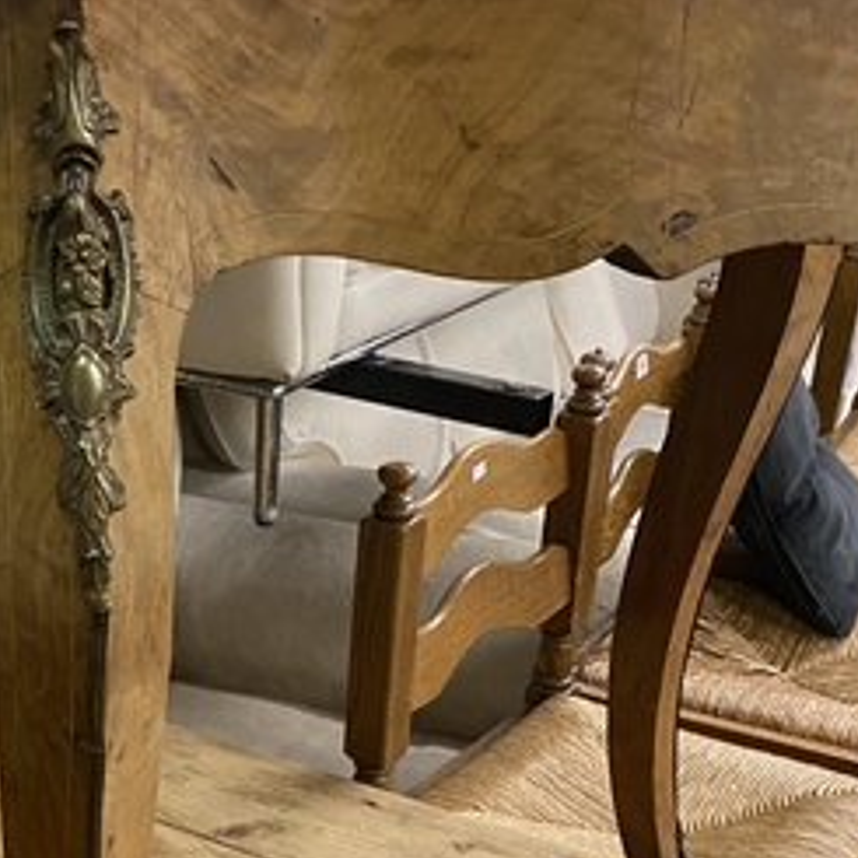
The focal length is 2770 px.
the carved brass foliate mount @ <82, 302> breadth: 0.05 meters
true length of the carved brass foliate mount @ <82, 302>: 0.29 meters
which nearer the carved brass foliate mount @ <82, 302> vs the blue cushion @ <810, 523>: the carved brass foliate mount
